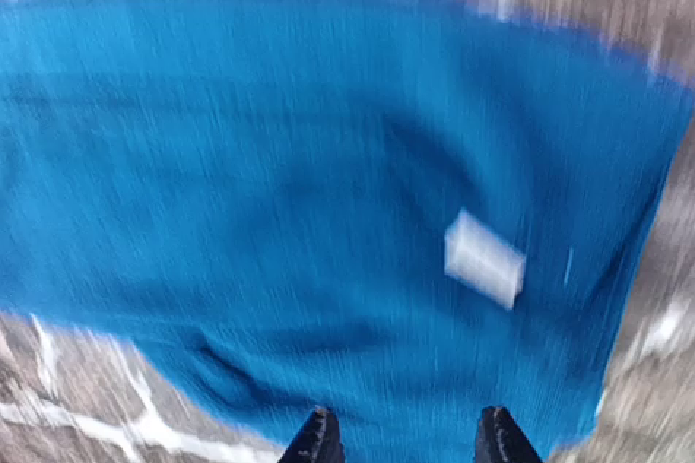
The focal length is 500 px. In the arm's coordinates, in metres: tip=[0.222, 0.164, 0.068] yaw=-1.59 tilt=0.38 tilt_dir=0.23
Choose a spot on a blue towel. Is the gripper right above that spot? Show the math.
Blue towel: pixel (218, 174)
Where the gripper would land: (428, 323)
Gap right in the image: about -0.072 m
Gap up in the image: about 0.048 m
Image right, in the arm's axes = (cos(yaw), sin(yaw)) = (cos(-1.59), sin(-1.59)) = (-0.019, -1.000)
Image up, in the arm's axes = (-sin(yaw), cos(yaw)) = (1.000, -0.019)
Move = gap right * image right + gap up * image up = -0.072 * (-0.019, -1.000) + 0.048 * (1.000, -0.019) = (0.049, 0.071) m
Target = tip + move = (0.222, 0.164) + (0.049, 0.071) = (0.271, 0.235) m
Distance to move = sqrt(0.049^2 + 0.071^2) = 0.086 m
Lined up (within 0.02 m)? 0.086 >= 0.02, so no
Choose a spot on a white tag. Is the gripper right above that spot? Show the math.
White tag: pixel (481, 259)
Where the gripper would land: (428, 323)
Gap right in the image: about 0.016 m
Gap up in the image: about 0.021 m
Image right, in the arm's axes = (cos(yaw), sin(yaw)) = (cos(-1.59), sin(-1.59)) = (-0.019, -1.000)
Image up, in the arm's axes = (-sin(yaw), cos(yaw)) = (1.000, -0.019)
Move = gap right * image right + gap up * image up = 0.016 * (-0.019, -1.000) + 0.021 * (1.000, -0.019) = (0.021, -0.016) m
Target = tip + move = (0.222, 0.164) + (0.021, -0.016) = (0.243, 0.148) m
Distance to move = sqrt(0.021^2 + (-0.016)^2) = 0.026 m
Lined up (within 0.02 m)? 0.026 >= 0.02, so no
